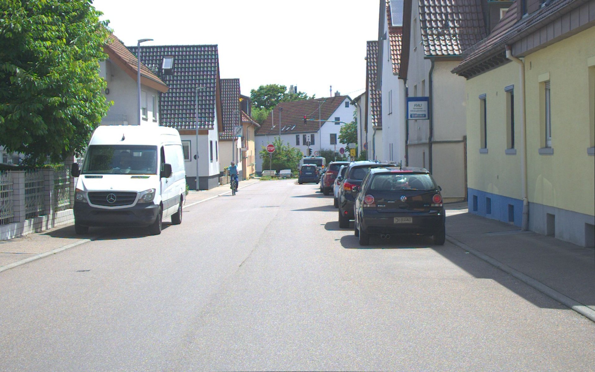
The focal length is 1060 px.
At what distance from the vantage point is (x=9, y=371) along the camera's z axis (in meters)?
8.08

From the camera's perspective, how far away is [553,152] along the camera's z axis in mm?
19680

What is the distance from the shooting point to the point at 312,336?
943 centimetres

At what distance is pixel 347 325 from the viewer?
1006cm

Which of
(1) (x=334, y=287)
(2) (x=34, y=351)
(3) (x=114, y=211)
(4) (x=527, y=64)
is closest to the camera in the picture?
(2) (x=34, y=351)

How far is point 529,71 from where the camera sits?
21.4 meters

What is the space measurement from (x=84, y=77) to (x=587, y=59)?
1142cm

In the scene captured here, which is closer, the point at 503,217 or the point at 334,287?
the point at 334,287

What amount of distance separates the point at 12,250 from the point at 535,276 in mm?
10160

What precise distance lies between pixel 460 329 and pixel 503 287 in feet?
11.4

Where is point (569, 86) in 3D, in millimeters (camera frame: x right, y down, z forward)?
(4742, -1646, 18376)

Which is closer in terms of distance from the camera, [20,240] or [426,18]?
[20,240]

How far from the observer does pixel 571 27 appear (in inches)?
669

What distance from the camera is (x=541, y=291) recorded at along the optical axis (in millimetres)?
12534

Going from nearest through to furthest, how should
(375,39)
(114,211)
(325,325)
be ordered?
(325,325) → (114,211) → (375,39)

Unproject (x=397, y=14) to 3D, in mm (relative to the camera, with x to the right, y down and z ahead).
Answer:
(5106, -8337, 53079)

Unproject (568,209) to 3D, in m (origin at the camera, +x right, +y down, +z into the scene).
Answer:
(4.79, 0.48, 18.66)

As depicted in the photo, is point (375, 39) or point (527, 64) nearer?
point (527, 64)

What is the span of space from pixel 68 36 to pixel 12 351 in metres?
17.0

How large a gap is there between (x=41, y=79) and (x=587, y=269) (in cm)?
1294

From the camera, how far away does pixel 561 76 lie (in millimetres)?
18964

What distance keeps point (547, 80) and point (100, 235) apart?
34.8 ft

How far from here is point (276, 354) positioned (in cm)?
869
